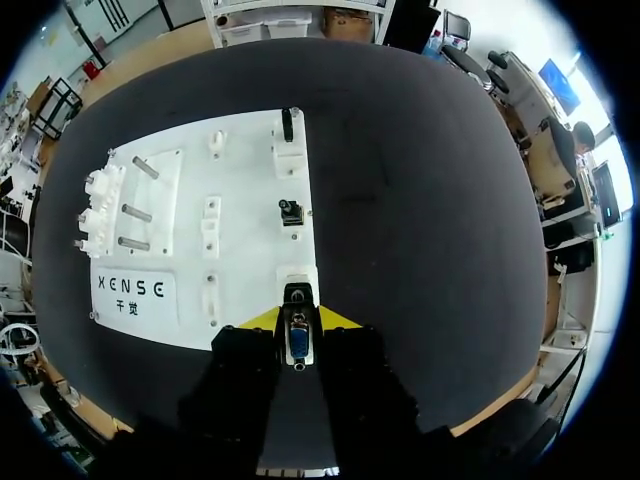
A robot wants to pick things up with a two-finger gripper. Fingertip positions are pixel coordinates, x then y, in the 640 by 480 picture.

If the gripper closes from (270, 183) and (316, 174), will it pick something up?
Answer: No

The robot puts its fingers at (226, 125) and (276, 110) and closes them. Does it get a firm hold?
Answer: No

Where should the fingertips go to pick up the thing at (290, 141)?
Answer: [[264, 143], [312, 136]]

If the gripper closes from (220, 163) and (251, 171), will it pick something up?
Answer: No

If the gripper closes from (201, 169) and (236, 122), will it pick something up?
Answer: Yes

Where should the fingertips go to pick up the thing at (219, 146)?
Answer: [[204, 143], [231, 148]]

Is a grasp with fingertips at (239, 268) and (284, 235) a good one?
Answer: No

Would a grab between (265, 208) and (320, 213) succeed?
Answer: Yes

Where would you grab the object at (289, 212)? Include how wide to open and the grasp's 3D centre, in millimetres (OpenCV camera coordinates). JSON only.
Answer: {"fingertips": [[269, 218], [315, 216]], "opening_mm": 41, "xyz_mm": [-14, -14, 184]}

